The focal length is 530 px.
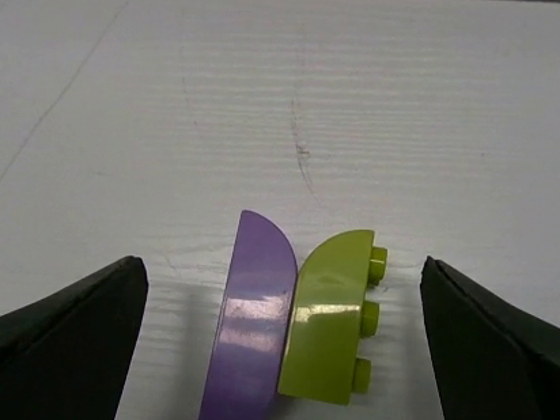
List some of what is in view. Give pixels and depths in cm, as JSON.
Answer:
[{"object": "purple curved lego", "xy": [250, 328], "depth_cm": 14.4}, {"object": "yellow-green curved lego", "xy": [332, 320], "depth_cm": 14.3}]

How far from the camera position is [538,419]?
0.245 ft

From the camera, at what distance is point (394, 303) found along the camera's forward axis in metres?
0.17

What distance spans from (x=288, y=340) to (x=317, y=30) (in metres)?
0.12

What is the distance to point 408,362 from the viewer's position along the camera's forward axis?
167mm

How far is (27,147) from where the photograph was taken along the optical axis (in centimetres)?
20.2

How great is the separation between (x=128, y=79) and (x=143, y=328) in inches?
3.67

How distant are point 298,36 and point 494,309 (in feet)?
0.44

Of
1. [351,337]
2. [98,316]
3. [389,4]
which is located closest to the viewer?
[98,316]

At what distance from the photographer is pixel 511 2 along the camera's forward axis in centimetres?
19.6

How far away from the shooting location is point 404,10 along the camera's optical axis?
0.20 m

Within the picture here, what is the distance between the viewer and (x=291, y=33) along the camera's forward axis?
203mm

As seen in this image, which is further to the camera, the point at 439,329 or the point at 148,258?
the point at 148,258

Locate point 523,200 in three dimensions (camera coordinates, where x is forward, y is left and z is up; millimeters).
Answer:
(177, -83, 3)

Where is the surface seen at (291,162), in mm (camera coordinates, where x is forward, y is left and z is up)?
(189, -4, 17)

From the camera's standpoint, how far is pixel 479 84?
0.19 metres

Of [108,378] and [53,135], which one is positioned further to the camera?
[53,135]

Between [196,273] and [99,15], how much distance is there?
0.11 m
